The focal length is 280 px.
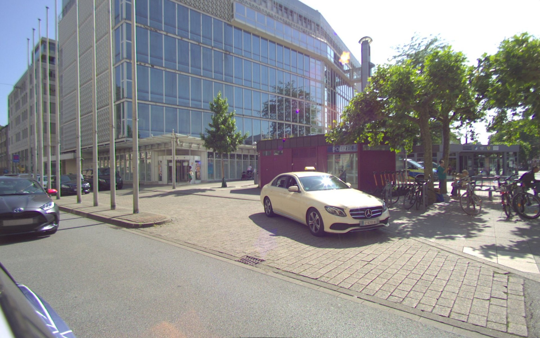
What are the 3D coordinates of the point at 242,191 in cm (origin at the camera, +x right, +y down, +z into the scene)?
(-156, 152, 1899)

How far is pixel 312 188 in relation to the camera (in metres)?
8.43

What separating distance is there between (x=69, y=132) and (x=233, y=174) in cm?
2871

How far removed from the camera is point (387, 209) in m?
6.54

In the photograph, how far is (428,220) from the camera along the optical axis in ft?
24.8

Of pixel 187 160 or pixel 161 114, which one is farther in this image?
pixel 161 114

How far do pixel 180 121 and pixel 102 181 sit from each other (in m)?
14.1

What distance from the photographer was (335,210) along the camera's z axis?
20.1 feet

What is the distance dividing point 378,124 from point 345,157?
2.97 metres

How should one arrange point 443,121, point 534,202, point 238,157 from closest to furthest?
point 534,202 → point 443,121 → point 238,157

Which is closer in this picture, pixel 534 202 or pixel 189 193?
pixel 534 202

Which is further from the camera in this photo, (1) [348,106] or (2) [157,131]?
(2) [157,131]

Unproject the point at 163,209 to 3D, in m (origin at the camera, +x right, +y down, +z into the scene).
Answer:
(-4.19, 1.66, 11.51)

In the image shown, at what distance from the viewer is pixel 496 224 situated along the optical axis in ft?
22.8

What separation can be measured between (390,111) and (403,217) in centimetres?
577

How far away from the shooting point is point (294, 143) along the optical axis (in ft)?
57.7

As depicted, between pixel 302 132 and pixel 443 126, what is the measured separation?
35.5 meters

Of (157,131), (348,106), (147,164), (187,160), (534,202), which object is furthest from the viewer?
(157,131)

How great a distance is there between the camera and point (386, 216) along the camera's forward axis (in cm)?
636

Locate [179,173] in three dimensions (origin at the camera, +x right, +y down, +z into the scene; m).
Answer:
(-9.42, 0.64, 30.80)

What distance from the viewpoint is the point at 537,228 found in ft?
20.8

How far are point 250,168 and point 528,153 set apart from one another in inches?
1644

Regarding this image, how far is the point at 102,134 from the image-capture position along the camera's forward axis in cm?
3433
